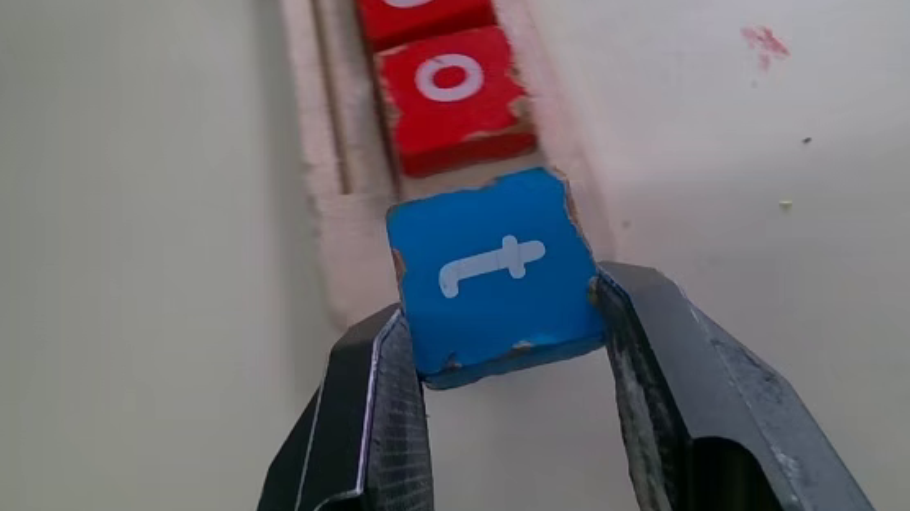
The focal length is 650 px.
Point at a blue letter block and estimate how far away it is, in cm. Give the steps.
Position in the image: (493, 262)
Edges: (403, 301), (590, 252)
Span in pixels = sqrt((590 - 403)^2 + (301 - 252)^2) = 193 px
True span ≈ 3.0 cm
Depth = focal length * true span / span in pixels = 650 * 3.0 / 193 = 10.1 cm
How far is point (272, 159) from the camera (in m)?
0.14
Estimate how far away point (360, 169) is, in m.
0.14
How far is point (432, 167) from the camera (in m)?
0.14
